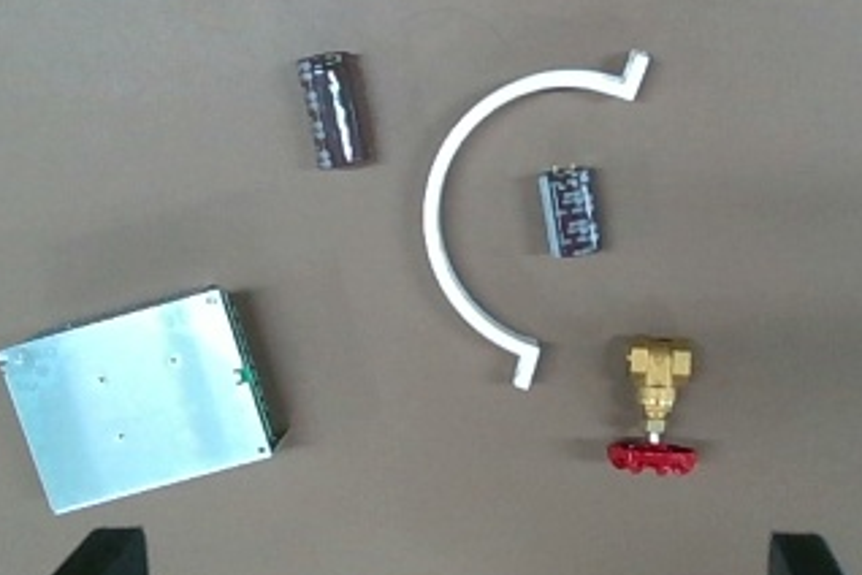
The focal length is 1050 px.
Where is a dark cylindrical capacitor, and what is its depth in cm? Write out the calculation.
Pixel: (332, 74)
Opposite edges: (325, 55), (347, 167)
Size in the image = √((347 − 325)² + (167 − 55)²) = 114 px
True size ≈ 6.2 cm
Distance from the camera = focal length × true size ÷ size in the image = 1050 × 6.2 ÷ 114 = 57.1 cm
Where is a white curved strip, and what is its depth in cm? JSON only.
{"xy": [565, 80], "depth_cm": 57.3}
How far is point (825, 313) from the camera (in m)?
0.612
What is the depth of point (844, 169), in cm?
60.3
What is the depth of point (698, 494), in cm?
62.4
